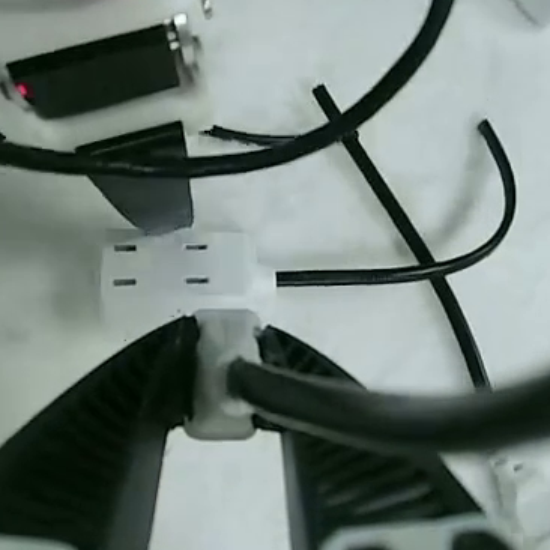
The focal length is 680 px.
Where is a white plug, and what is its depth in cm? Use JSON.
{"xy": [172, 275], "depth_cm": 21.5}
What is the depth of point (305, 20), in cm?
25.4
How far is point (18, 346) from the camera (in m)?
0.21
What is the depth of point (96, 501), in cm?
8.6
